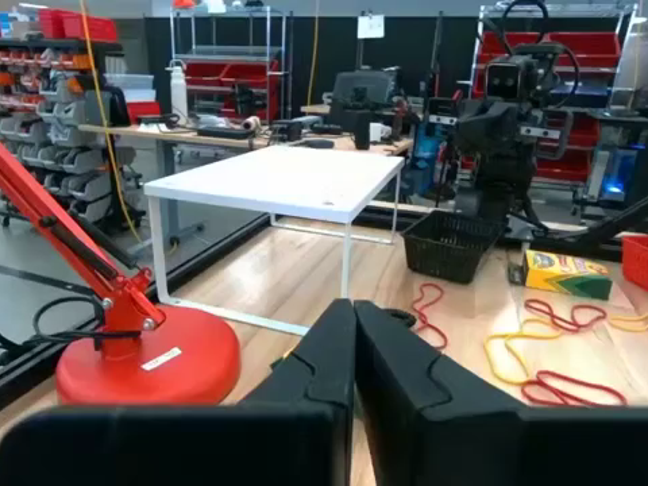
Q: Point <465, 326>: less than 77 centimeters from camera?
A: Yes.
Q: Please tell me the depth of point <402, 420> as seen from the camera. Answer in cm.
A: 6.5 centimeters.
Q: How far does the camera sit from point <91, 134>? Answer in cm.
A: 256.5 centimeters.
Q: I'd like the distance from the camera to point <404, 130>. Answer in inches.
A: 112.6 inches.
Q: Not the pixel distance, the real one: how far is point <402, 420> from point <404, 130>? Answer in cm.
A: 294.1 centimeters.
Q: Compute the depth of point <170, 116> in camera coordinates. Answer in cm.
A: 253.9 centimeters.
